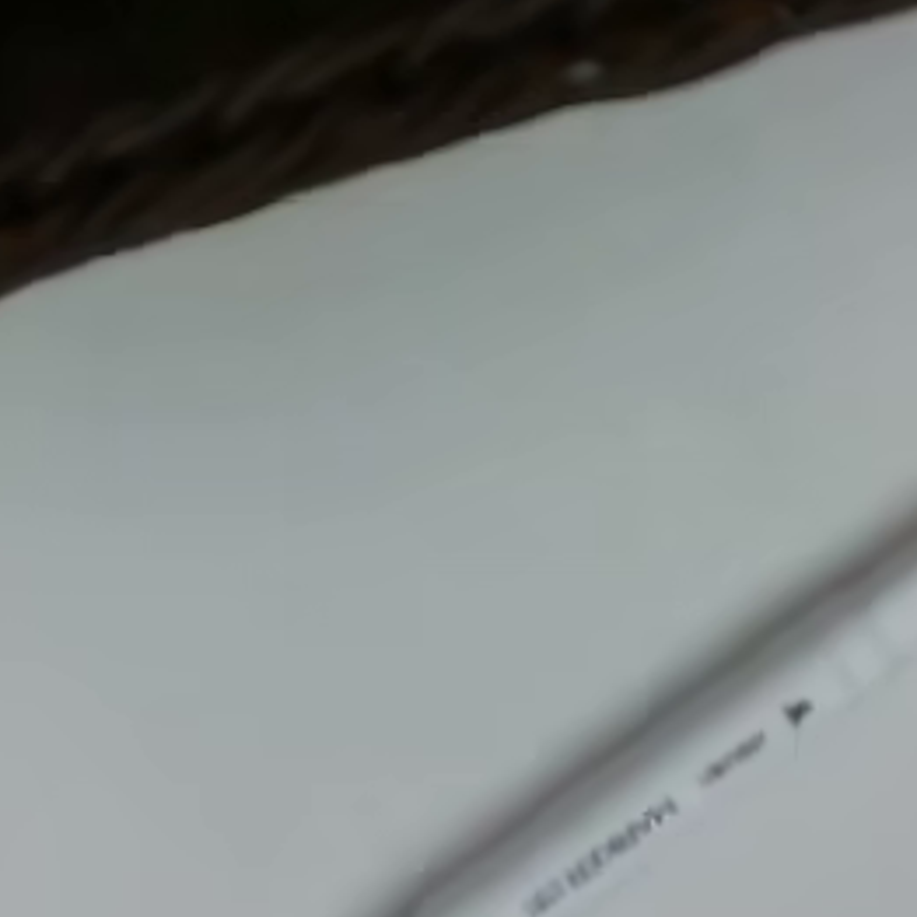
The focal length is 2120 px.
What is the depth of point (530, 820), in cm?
32.3
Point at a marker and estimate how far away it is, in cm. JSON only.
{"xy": [722, 736], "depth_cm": 32.2}
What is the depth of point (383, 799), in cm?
32.1
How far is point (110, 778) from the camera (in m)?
0.318
